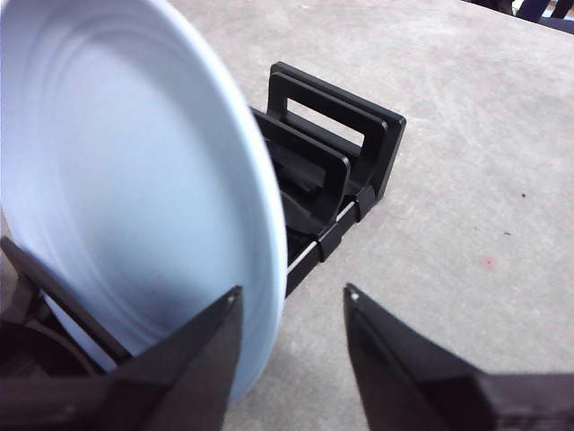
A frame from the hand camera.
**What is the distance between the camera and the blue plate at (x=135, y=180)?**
About 175 millimetres.

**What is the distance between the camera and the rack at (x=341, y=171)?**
About 263 millimetres.

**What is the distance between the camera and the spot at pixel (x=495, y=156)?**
About 386 millimetres.

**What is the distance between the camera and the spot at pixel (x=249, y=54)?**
About 491 millimetres.

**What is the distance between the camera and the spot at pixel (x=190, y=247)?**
About 170 millimetres.

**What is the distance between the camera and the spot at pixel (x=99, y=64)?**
About 166 millimetres.

